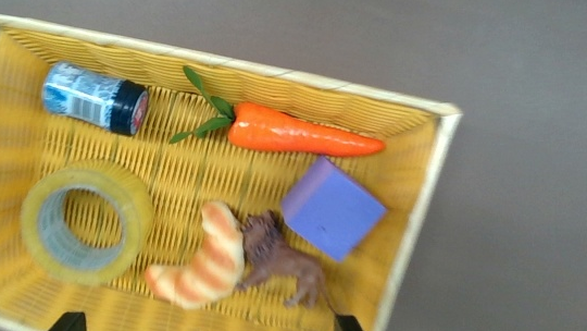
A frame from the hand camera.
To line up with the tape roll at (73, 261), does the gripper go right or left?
Left
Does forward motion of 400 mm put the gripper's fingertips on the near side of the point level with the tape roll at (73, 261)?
No
